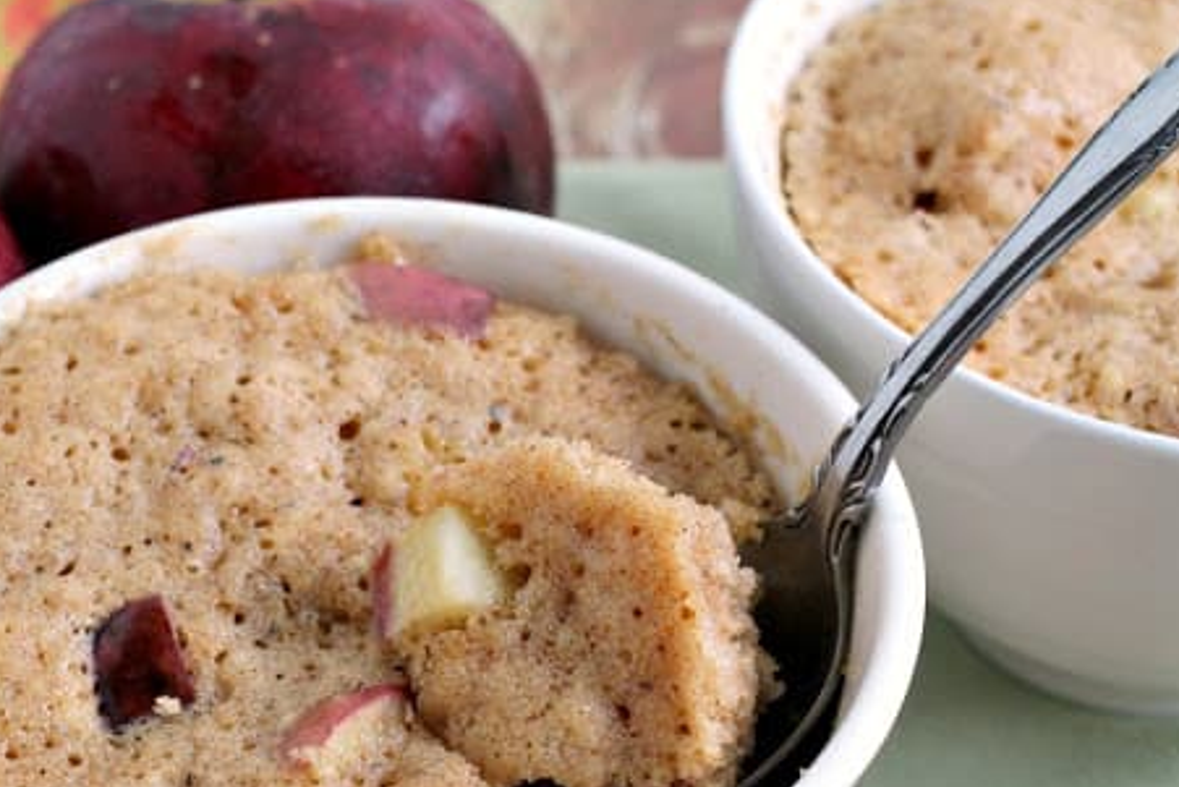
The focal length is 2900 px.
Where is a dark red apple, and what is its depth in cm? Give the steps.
Location: (139, 662)
Opposite edges: (137, 720), (142, 597)
Size in the image = √((142 − 137)² + (720 − 597)²) = 123 px
True size ≈ 1.3 cm
Depth = focal length × true size ÷ size in the image = 2900 × 1.3 ÷ 123 = 30.7 cm
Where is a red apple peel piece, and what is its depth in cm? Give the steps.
Location: (422, 299)
Opposite edges: (351, 278), (487, 317)
Size in the image = √((487 − 351)² + (317 − 278)²) = 141 px
True size ≈ 1.6 cm
Depth = focal length × true size ÷ size in the image = 2900 × 1.6 ÷ 141 = 32.9 cm
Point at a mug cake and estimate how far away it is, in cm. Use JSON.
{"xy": [328, 607], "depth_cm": 30.8}
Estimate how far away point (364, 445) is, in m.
0.321
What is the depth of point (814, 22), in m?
0.394
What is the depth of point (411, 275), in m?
0.339
